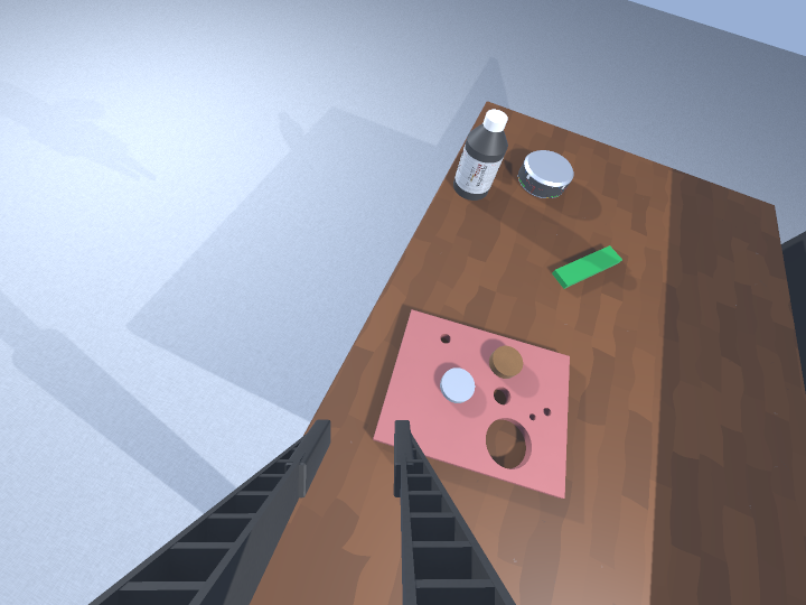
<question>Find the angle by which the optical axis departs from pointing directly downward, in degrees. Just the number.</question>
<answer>27</answer>
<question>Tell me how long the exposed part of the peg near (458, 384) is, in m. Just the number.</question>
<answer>0.01</answer>
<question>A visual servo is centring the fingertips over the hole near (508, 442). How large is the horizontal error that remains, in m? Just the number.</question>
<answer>0.16</answer>
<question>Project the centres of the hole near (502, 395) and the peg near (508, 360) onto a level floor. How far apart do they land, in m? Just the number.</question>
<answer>0.04</answer>
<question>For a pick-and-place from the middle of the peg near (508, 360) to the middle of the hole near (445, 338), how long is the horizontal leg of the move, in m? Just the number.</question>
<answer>0.08</answer>
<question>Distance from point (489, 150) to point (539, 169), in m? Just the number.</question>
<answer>0.13</answer>
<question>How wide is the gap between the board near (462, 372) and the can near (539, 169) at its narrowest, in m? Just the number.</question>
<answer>0.28</answer>
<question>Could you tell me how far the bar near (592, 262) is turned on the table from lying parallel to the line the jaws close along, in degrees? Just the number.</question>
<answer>27</answer>
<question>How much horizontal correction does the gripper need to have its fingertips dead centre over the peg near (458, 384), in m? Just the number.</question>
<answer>0.13</answer>
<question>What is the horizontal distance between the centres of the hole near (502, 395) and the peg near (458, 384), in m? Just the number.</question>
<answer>0.06</answer>
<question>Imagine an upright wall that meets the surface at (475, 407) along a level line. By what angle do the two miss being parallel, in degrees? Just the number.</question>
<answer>90</answer>
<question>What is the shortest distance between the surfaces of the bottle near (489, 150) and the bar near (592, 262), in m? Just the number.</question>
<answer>0.17</answer>
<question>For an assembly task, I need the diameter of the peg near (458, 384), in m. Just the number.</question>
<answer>0.04</answer>
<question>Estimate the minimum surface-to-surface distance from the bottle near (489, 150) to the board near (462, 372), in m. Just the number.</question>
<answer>0.23</answer>
